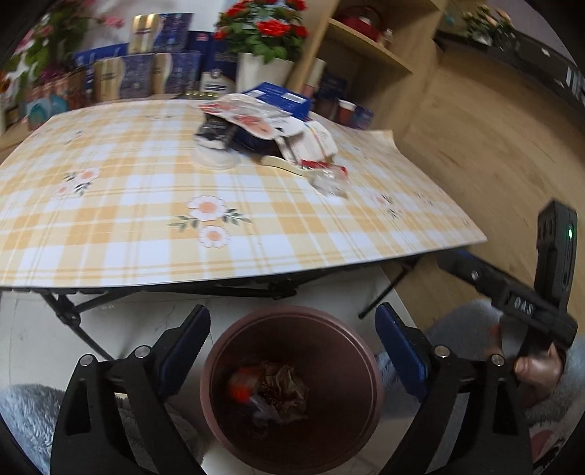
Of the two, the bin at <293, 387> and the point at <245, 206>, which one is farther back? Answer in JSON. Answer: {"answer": "bin at <293, 387>"}
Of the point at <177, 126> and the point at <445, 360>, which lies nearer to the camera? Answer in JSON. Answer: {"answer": "point at <445, 360>"}
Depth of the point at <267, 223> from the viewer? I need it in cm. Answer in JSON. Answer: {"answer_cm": 21.5}
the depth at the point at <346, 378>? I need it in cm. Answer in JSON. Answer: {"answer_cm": 34.3}
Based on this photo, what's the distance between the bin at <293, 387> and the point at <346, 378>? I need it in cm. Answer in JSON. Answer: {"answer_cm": 12.0}
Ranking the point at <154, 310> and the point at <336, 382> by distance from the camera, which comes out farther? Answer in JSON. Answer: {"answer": "point at <154, 310>"}
